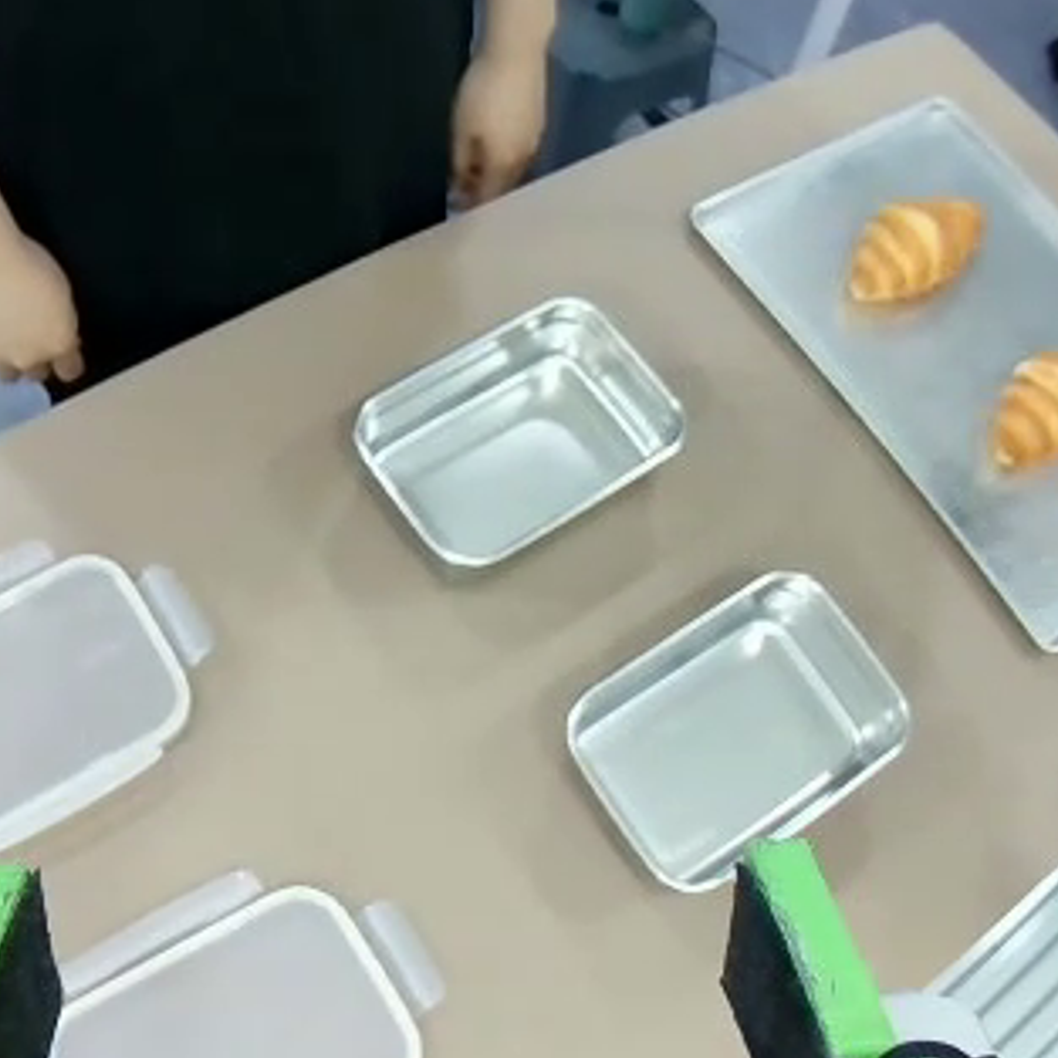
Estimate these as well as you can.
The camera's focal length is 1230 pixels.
- object width the container at (545,417): 127 mm.
- the container at (545,417) length: 178 mm.
- direct distance the croissant at (914,248)–the container at (545,417): 308 mm.
- depth reading for the croissant at (914,248): 816 mm.
